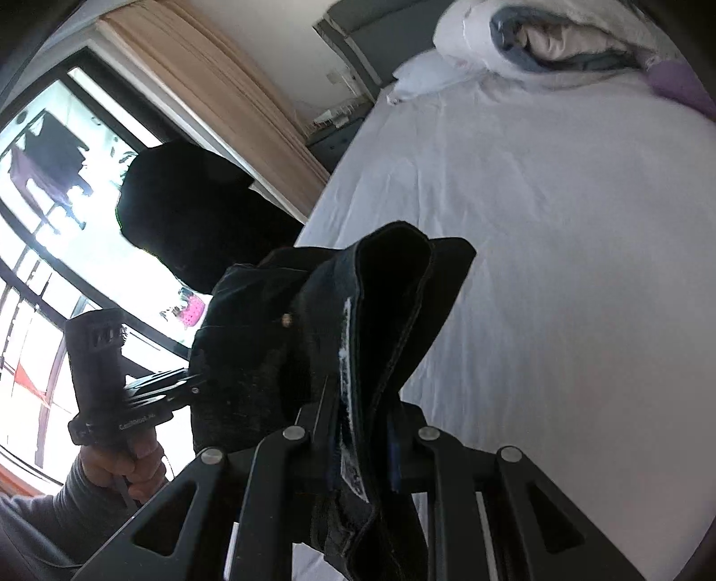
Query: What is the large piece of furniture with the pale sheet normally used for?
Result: Sleeping or resting
Query: Depth reading at the spot at [549, 117] in meters?
Result: around 0.336 m
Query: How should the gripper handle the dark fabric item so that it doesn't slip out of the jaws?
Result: Pinch it firmly through the folds
Query: Is it the case that the spot at [147, 272] lies farther from the camera than the spot at [177, 123]? (Y/N)
Result: Y
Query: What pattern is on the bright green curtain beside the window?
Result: The curtain beside the window is beige or tan, not bright green.
